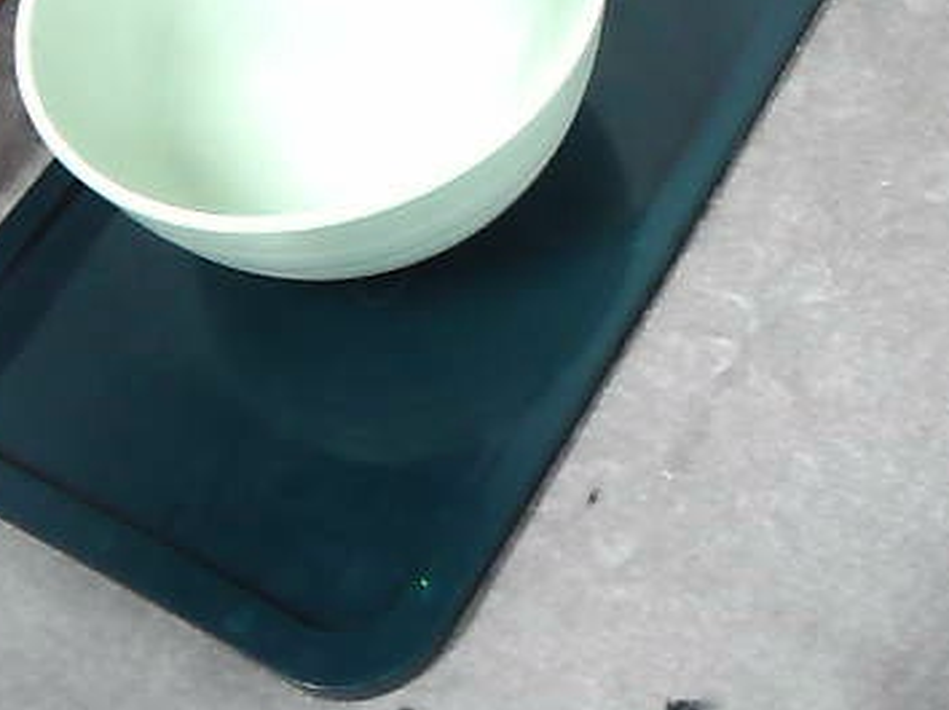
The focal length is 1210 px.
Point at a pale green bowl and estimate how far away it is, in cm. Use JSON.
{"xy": [312, 33], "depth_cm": 31.8}
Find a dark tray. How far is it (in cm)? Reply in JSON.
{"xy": [298, 462], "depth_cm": 28.6}
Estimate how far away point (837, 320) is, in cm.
28.6
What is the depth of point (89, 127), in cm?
27.2
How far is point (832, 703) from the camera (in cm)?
25.2
